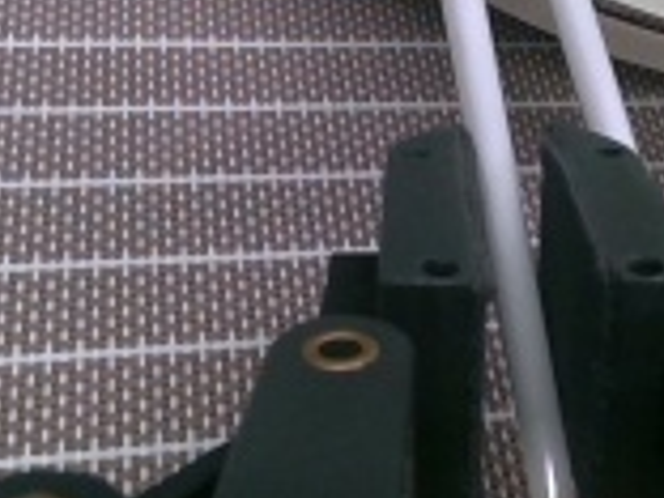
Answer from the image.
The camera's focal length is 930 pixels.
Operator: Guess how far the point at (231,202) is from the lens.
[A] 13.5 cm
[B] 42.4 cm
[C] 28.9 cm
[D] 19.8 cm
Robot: [A]
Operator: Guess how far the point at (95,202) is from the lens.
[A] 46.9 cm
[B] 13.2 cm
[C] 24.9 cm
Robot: [B]
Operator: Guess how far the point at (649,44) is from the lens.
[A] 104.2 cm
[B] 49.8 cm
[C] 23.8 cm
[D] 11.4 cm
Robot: [D]
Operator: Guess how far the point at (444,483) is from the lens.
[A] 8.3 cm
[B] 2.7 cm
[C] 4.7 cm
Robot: [A]
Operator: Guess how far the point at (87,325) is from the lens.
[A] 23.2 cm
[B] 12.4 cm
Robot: [B]
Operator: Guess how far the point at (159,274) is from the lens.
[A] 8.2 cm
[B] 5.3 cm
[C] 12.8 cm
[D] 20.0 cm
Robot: [C]
